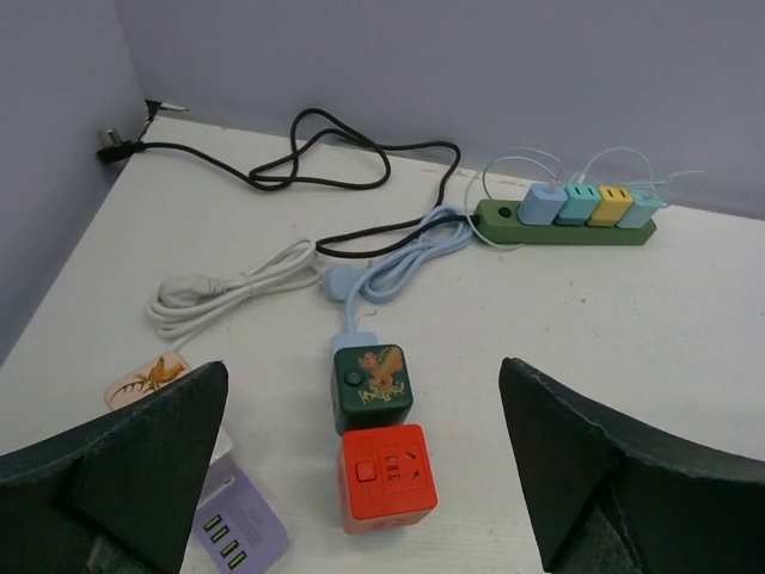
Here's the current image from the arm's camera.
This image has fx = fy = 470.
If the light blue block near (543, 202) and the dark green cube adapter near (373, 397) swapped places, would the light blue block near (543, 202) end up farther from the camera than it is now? No
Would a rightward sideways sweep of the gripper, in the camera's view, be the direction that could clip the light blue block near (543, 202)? Yes
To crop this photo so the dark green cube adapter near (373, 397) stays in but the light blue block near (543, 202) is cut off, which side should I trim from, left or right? Right
